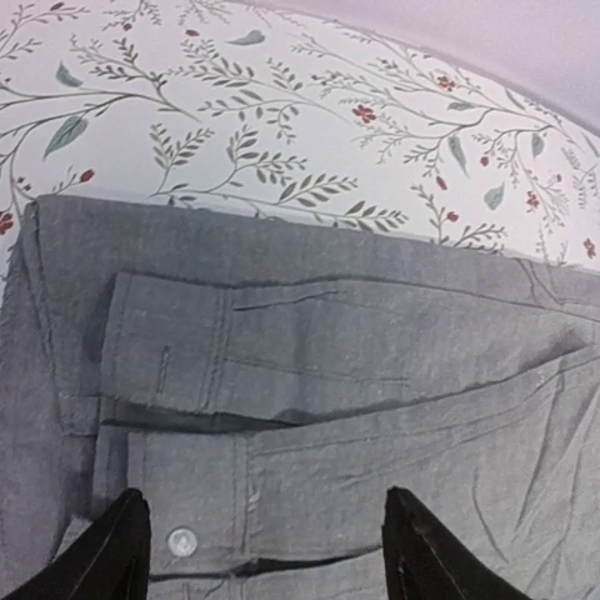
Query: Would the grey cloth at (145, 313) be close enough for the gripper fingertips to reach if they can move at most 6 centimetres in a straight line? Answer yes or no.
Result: No
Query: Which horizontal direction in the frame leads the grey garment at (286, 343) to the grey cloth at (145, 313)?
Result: Left
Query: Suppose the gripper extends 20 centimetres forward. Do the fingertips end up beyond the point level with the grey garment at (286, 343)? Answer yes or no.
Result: Yes
